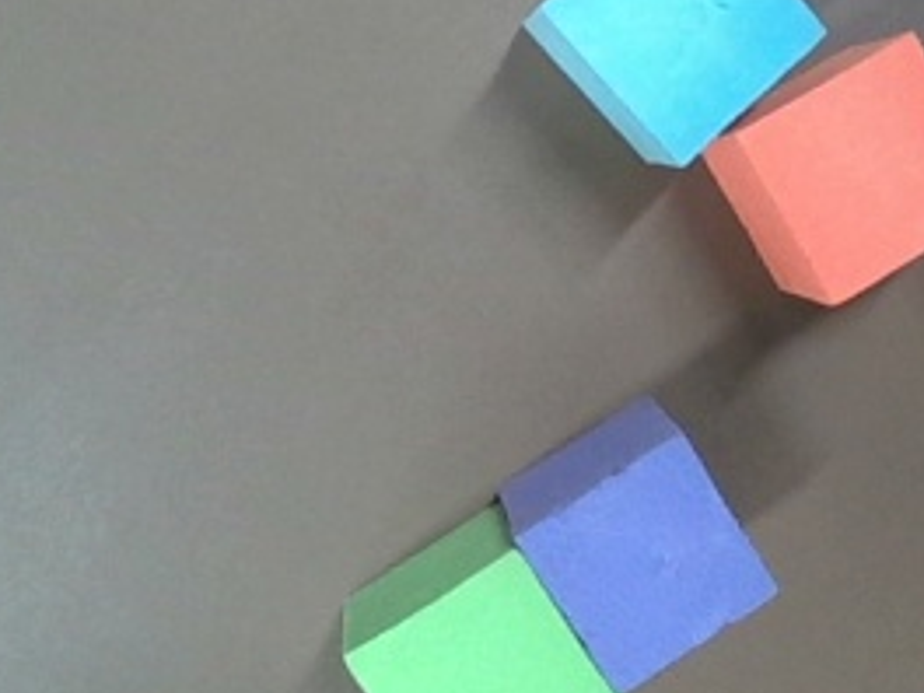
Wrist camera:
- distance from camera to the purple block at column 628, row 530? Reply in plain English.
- Somewhere near 399 mm.
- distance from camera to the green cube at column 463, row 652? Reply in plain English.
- Somewhere near 395 mm.
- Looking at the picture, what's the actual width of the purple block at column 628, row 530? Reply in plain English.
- About 56 mm, judging by the image.
